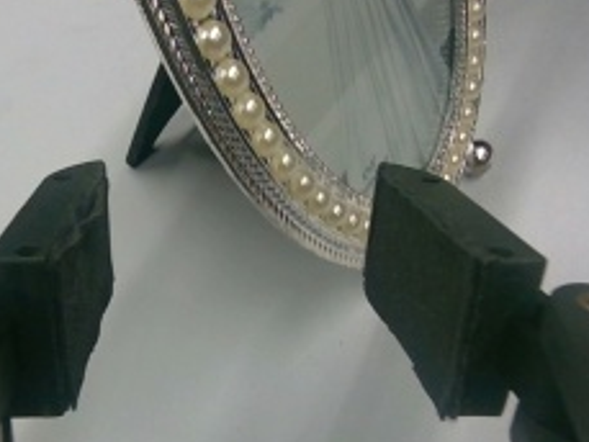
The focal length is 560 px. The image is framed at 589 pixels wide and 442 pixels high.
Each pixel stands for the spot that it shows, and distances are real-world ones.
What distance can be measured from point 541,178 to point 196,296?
12.5 centimetres

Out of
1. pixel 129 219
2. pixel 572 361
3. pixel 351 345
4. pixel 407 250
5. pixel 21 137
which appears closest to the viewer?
pixel 572 361

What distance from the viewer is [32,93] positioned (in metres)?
0.25

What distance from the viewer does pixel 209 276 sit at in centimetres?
18.8

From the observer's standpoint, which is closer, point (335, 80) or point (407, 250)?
point (407, 250)

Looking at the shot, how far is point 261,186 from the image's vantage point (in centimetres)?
11.1

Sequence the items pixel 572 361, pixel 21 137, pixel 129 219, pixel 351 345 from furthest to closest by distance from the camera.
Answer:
pixel 21 137
pixel 129 219
pixel 351 345
pixel 572 361

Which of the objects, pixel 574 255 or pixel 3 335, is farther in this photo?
pixel 574 255

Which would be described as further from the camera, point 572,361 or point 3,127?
point 3,127

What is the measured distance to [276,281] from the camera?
0.19 metres

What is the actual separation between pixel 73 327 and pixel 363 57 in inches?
3.91

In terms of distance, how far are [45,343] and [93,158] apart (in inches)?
6.31

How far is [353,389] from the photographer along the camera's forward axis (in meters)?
0.16

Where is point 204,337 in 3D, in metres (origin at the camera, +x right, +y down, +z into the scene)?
(-0.029, 0.037, 0.174)

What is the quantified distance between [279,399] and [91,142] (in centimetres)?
13.6

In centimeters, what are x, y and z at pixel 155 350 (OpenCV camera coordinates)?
(-4.4, 4.1, 17.2)

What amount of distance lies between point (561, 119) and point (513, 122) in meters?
0.02

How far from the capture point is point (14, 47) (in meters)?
0.28

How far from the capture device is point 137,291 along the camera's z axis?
0.607 feet

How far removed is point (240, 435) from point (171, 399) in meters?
0.02

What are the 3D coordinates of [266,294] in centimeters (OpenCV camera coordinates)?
(-1.0, 2.4, 18.3)

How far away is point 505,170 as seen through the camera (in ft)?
0.69

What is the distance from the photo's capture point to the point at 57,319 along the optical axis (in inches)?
3.04
